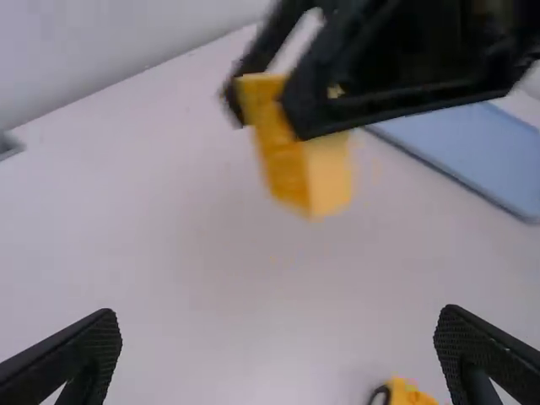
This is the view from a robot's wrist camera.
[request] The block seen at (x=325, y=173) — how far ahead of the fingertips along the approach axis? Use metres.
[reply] The block seen at (x=325, y=173): 0.026 m.
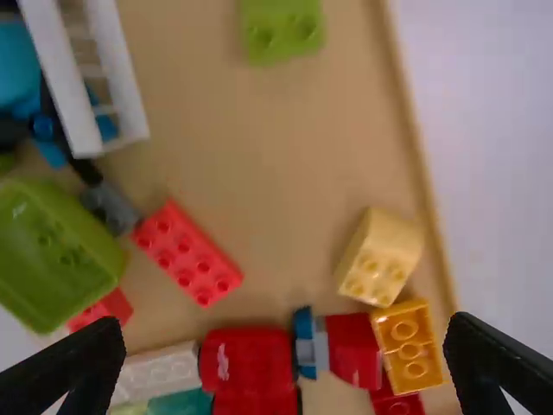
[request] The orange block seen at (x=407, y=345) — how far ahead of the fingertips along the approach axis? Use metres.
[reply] The orange block seen at (x=407, y=345): 0.075 m.
